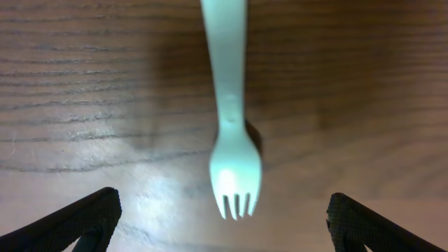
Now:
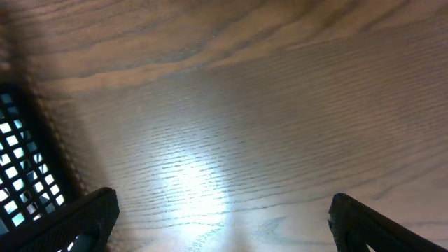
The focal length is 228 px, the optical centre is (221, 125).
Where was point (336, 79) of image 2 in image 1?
out of view
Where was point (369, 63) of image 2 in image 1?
out of view
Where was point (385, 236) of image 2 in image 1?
on the gripper
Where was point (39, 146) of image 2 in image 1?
out of view
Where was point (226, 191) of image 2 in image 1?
out of view
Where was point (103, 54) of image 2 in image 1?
out of view
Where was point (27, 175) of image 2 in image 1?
out of view
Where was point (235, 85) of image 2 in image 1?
out of view
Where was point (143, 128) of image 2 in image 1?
out of view
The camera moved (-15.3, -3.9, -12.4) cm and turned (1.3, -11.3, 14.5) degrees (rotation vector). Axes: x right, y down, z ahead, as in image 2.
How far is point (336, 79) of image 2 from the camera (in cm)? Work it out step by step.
Match in image 1: out of view, so can't triangulate
Depth by eye ≈ 21.7 cm
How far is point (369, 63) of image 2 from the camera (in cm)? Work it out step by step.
Match in image 1: out of view, so can't triangulate
Depth by eye ≈ 21.2 cm
